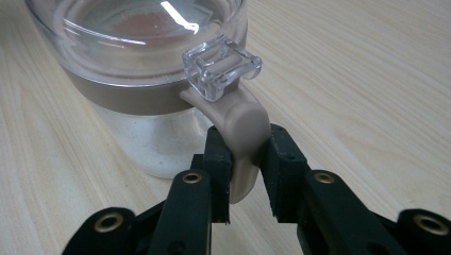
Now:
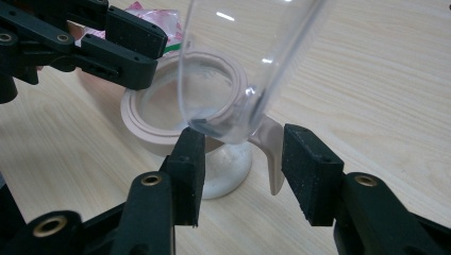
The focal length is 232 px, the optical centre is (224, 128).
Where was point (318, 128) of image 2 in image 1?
[322, 127]
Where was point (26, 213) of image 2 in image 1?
out of view
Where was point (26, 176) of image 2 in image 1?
out of view
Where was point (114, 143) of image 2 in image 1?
[70, 88]
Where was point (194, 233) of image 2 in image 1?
hidden
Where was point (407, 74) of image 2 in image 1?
[436, 91]
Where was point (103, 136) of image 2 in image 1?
[59, 76]
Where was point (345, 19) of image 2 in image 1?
[378, 13]
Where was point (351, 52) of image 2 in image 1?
[377, 51]
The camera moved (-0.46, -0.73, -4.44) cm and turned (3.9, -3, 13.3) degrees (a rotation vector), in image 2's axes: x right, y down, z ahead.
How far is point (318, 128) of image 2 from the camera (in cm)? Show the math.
Match in image 1: (322, 127)
Lens distortion: small
With the camera's turn undone = (322, 127) rotated by (-3.9, 3, -13.3) degrees = (335, 118)
Shift in x = 335 - 318 = 17 px
Pixels from centre = 335 - 224 = 111 px
Depth = (focal length * move right - pixels from centre * move ahead) / shift = (232 * (-0.46) - 111 * (-4.44)) / 17 = (-106.72 - (-492.84)) / 17 = 386.12 / 17 = 22.7 cm
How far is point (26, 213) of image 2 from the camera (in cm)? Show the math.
Match in image 1: out of view, so can't triangulate
Estimated depth ~ 20.8 cm
